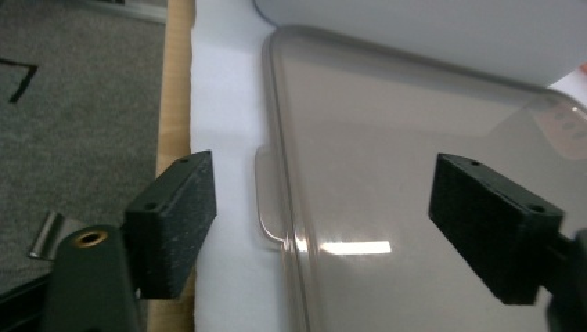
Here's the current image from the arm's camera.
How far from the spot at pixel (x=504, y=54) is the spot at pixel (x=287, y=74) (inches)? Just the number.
7
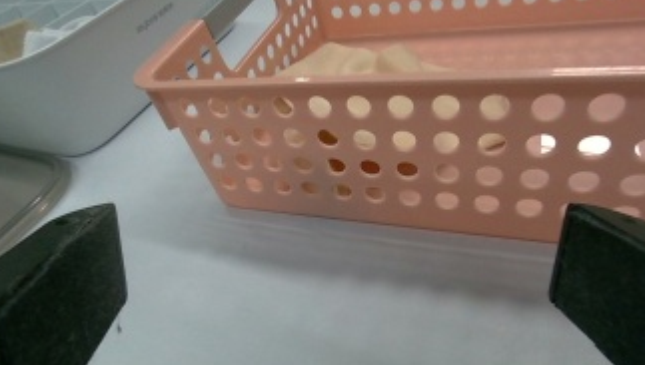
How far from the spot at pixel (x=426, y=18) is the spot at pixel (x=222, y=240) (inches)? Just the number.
9
